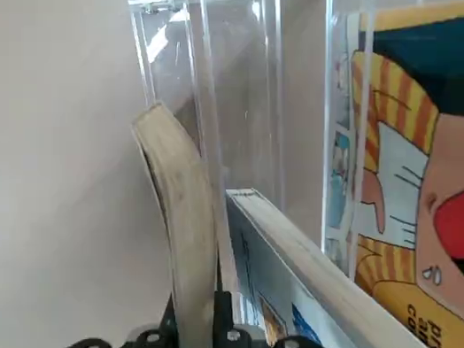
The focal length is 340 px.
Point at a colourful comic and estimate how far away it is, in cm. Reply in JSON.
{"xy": [430, 214], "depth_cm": 11.0}
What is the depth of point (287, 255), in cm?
17.6
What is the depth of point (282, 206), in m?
0.360
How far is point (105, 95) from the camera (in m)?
0.306
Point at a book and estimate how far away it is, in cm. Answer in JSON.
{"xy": [297, 293], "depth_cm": 16.6}
